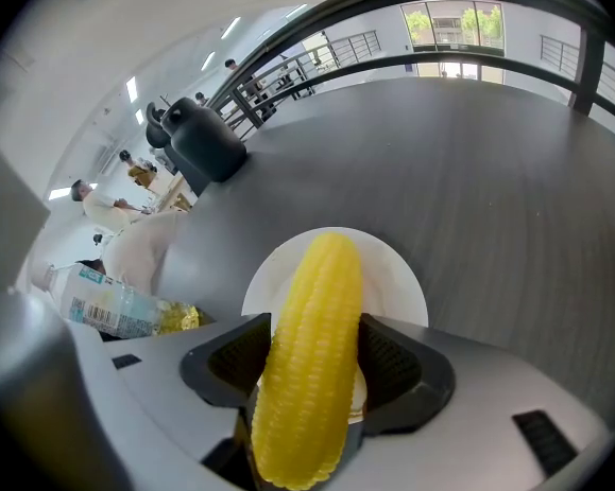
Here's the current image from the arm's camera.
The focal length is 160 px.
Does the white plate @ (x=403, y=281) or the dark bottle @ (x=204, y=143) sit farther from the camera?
dark bottle

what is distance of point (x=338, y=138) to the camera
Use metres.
0.22

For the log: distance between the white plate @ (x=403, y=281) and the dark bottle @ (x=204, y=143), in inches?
17

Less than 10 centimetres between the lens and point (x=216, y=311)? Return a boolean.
False

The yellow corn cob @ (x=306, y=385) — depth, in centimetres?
6

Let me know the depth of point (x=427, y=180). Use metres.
0.12

